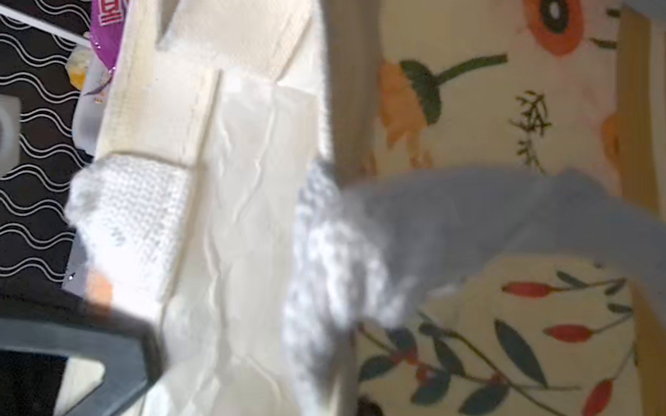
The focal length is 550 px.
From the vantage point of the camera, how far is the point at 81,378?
7.27 inches

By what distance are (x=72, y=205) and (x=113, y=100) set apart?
0.033m

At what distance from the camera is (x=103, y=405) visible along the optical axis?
0.174m

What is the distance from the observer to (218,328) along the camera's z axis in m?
0.168

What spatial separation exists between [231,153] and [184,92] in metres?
0.022

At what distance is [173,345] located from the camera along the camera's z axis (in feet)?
0.559

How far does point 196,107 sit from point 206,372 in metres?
0.072

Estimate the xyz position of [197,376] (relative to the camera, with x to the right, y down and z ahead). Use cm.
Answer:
(-3.9, 4.4, 16.9)

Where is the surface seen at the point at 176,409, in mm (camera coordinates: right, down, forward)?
(-45, 53, 170)

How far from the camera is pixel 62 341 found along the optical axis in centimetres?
17.7

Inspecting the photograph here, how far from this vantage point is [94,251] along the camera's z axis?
174 millimetres

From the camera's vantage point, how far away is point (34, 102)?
2.717ft

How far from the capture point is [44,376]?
0.206 m

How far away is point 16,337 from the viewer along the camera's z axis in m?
0.178

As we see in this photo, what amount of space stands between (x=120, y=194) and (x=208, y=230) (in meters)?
0.029

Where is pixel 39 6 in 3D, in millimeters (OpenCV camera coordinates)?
(-451, -293, 822)
